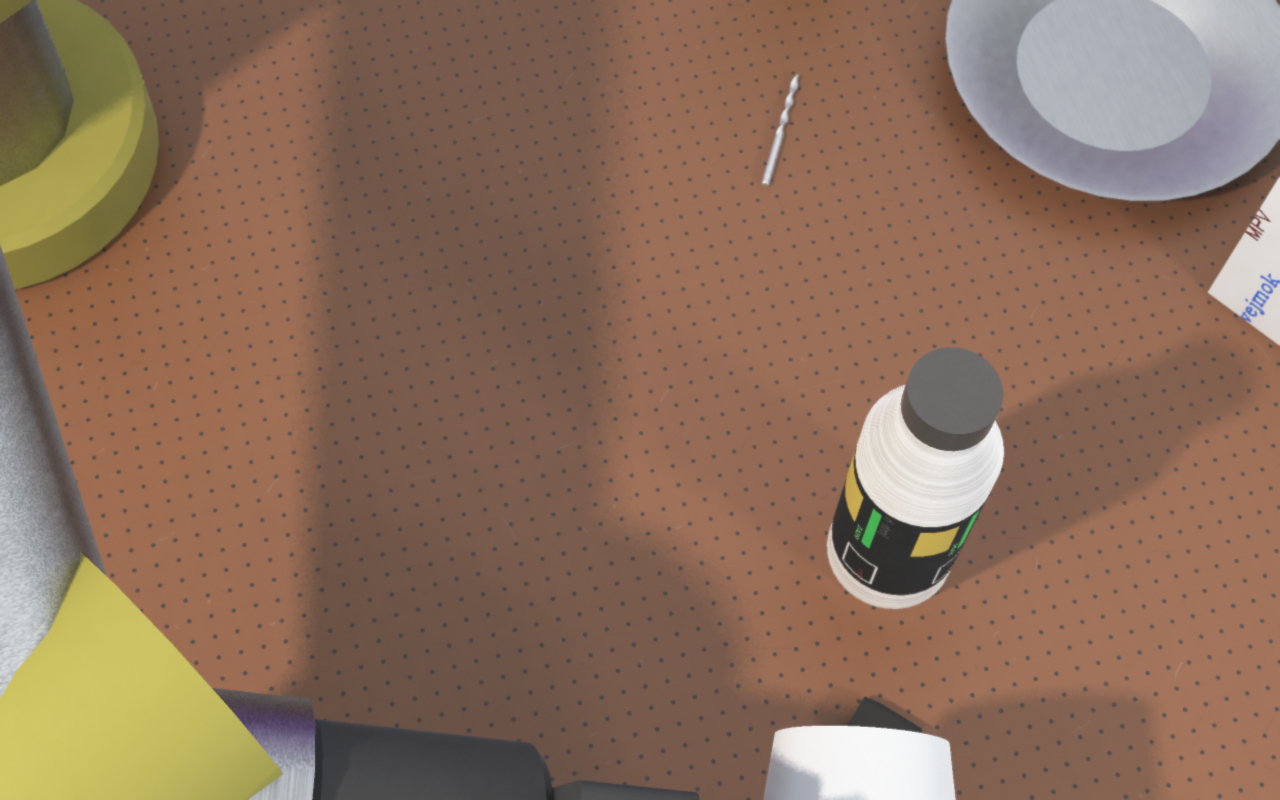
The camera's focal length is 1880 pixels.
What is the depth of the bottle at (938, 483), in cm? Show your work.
Physical size: about 4.5 cm
Endpoints: (854, 454), (985, 500)
Size in pixels = sqrt((985 - 854)^2 + (500 - 454)^2) = 139 px
Depth = focal length * physical size / size in pixels = 1880 * 4.5 / 139 = 60.9 cm
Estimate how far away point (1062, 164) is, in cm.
76.6
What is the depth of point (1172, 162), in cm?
77.3
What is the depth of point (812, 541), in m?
0.707
